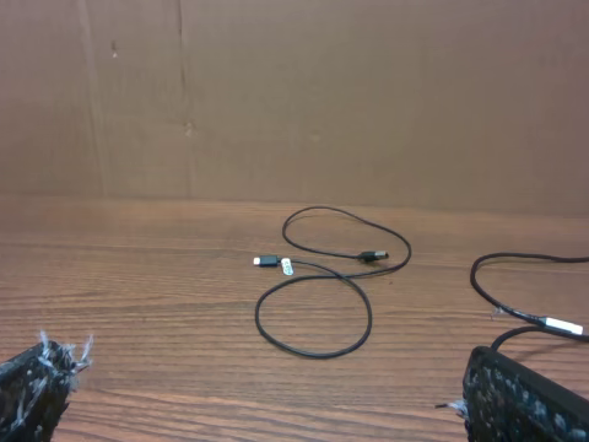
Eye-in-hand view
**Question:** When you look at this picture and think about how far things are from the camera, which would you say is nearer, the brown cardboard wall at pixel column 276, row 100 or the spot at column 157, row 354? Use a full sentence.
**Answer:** Between the brown cardboard wall at pixel column 276, row 100 and the spot at column 157, row 354, the one that comes first in depth is the spot at column 157, row 354.

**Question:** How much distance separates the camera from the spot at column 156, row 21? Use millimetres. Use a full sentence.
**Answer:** From the lens, the spot at column 156, row 21 is about 529 millimetres away.

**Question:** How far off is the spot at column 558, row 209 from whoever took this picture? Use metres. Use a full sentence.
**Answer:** In camera coordinates, the spot at column 558, row 209 has a depth of 0.63 metres.

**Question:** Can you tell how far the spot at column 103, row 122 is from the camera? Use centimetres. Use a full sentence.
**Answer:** Along the camera's viewing axis, the spot at column 103, row 122 is 59 centimetres out.

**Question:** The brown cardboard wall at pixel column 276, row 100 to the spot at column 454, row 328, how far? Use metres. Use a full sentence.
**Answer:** The distance of the brown cardboard wall at pixel column 276, row 100 from the spot at column 454, row 328 is about 0.38 metres.

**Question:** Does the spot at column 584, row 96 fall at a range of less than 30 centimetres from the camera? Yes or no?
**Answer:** No

